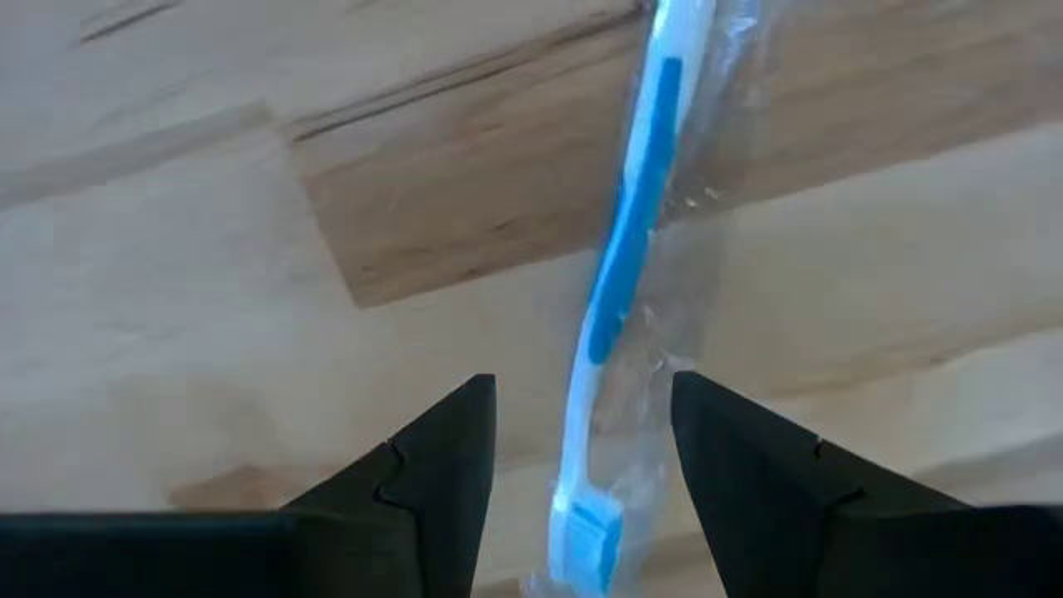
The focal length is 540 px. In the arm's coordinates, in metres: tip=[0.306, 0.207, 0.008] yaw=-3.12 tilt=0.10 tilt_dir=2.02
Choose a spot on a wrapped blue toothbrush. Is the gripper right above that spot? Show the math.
Wrapped blue toothbrush: pixel (623, 316)
Where the gripper would land: (584, 342)
Offset right in the picture: about 0.009 m
Offset up in the picture: about 0.006 m
Picture right, in the arm's axes = (cos(yaw), sin(yaw)) = (cos(-3.12), sin(-3.12)) = (-1.000, -0.022)
Picture up, in the arm's axes = (-sin(yaw), cos(yaw)) = (0.022, -1.000)
Move = offset right * picture right + offset up * picture up = 0.009 * (-1.000, -0.022) + 0.006 * (0.022, -1.000) = (-0.009, -0.006) m
New position = tip + move = (0.306, 0.207) + (-0.009, -0.006) = (0.297, 0.201) m
Length of the move = sqrt((-0.009)^2 + (-0.006)^2) = 0.011 m
Lined up (within 0.02 m)? 0.011 < 0.02, so yes
